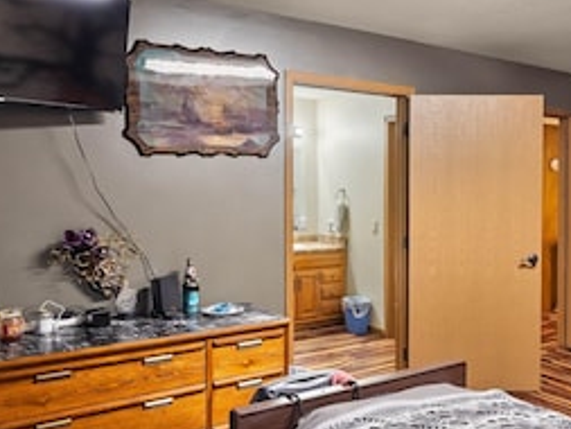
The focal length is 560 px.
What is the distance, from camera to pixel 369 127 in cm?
546

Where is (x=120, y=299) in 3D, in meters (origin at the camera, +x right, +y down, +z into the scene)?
(-0.80, 0.41, 2.82)

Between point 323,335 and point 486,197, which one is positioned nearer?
point 486,197

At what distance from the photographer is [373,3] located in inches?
121

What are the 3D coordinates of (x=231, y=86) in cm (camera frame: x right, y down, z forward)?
(-29, -71, 313)

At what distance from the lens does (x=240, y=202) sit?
3.21 meters

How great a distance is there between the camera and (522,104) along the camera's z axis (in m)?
3.77

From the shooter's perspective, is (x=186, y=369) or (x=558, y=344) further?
(x=558, y=344)

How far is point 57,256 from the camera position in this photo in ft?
8.94

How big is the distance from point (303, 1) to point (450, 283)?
2082 mm

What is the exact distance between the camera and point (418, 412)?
66.4 inches

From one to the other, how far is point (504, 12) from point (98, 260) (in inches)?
103

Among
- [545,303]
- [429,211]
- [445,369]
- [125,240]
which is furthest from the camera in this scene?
[545,303]

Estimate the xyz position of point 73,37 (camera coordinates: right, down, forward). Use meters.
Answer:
(-0.88, -0.75, 2.41)

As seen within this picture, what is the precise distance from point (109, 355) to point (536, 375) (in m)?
2.91

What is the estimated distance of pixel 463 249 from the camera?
12.6ft

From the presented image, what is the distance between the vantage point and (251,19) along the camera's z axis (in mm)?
3189

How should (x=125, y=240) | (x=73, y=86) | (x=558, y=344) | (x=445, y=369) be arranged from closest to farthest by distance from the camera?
(x=445, y=369)
(x=73, y=86)
(x=125, y=240)
(x=558, y=344)

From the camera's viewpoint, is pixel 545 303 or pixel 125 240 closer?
pixel 125 240

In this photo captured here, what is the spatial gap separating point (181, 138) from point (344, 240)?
10.1ft

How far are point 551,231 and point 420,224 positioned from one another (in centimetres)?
291

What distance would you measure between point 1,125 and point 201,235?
1.09m

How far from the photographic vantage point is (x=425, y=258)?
149 inches
